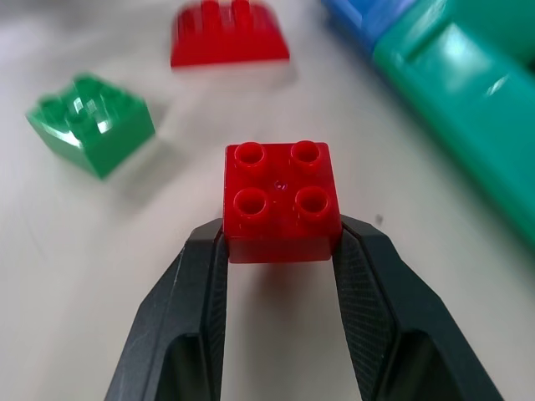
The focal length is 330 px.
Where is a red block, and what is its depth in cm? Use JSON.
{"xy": [281, 212], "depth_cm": 8.7}
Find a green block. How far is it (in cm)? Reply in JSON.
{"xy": [440, 42], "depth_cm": 11.7}
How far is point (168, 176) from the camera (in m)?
0.135
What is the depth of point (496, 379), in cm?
9.3
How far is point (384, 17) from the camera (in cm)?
13.3
